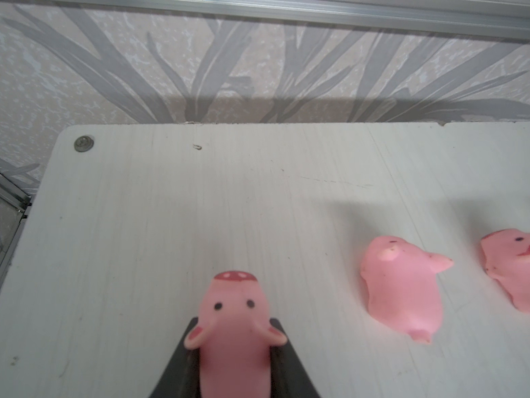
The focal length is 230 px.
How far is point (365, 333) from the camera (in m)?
0.118
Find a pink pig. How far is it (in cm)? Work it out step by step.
Location: (234, 335)
Edge pixels: (192, 329), (269, 352)
Size in pixels = sqrt((269 - 192)^2 + (352 - 329)^2) = 80 px
Actual size: about 2.7 cm
Distance from the camera = focal length * actual size / size in pixels = 230 * 2.7 / 80 = 7.8 cm
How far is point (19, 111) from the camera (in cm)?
35.6
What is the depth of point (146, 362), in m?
0.105
